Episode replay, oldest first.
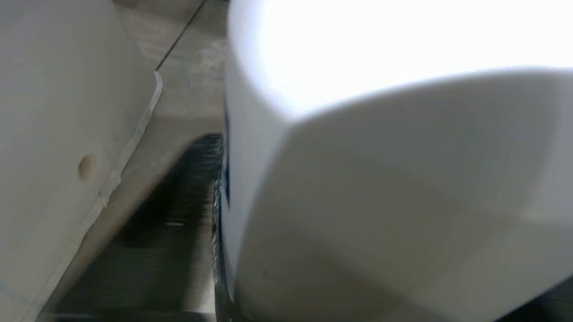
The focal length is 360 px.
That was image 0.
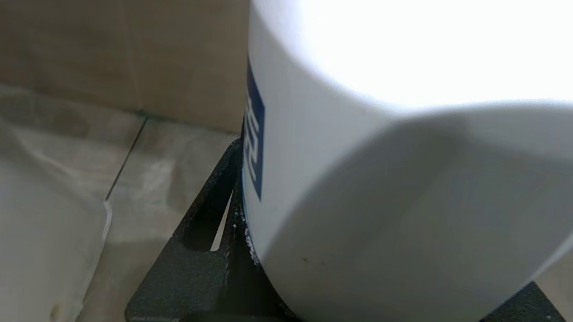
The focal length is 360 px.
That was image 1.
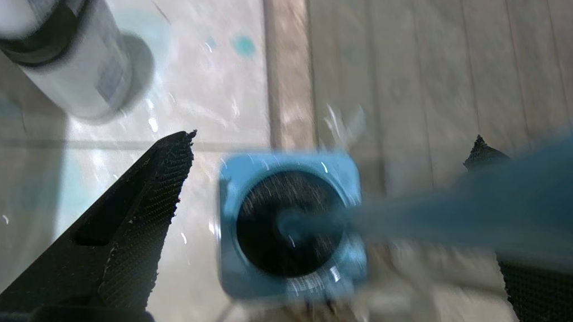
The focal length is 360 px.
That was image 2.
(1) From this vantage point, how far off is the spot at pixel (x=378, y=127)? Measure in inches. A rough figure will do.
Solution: Somewhere near 18 inches.
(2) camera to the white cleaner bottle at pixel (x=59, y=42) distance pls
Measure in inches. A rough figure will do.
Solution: 11 inches, roughly.
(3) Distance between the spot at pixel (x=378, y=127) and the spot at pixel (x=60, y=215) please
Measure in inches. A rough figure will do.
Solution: Straight line: 15 inches.
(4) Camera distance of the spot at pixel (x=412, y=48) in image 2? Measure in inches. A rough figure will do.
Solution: 20 inches, roughly.
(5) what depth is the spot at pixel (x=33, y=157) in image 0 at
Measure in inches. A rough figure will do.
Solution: Roughly 9 inches.
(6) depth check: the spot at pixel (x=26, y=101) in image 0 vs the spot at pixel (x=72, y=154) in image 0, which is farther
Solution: The spot at pixel (x=72, y=154) in image 0 is the more distant one.
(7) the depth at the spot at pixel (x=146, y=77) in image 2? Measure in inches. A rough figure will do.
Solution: I'd estimate 17 inches.
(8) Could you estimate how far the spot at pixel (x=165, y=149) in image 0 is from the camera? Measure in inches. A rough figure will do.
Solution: 12 inches, roughly.
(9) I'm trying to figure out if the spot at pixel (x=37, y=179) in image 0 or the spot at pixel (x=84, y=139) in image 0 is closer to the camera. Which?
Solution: The closer one is the spot at pixel (x=37, y=179) in image 0.
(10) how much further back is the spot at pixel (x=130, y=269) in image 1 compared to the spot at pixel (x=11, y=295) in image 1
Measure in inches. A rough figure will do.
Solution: 5 inches more distance.
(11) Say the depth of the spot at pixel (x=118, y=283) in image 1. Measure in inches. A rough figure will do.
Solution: That's 16 inches.
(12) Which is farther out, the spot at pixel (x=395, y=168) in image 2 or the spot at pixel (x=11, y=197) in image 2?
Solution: It's the spot at pixel (x=395, y=168) in image 2.
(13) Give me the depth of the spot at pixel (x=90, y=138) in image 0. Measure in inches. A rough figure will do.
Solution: Roughly 10 inches.
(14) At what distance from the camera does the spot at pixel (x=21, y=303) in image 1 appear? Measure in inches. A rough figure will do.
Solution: I'd estimate 12 inches.
